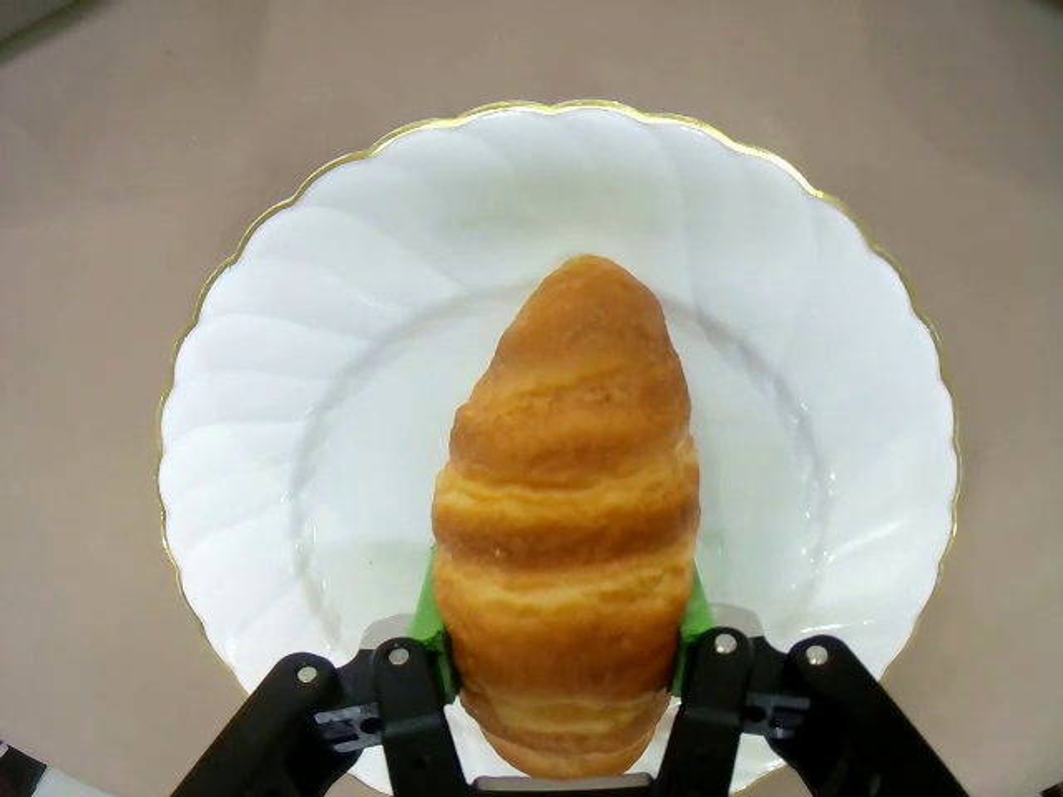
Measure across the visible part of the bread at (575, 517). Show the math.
Physical size ≈ 5.2 cm
Edge pixels: (432, 503), (697, 529)
Size in the image = √((697 − 432)² + (529 − 503)²) = 266 px
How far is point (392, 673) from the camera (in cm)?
9.8
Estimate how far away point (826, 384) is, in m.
0.131
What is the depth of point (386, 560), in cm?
15.5
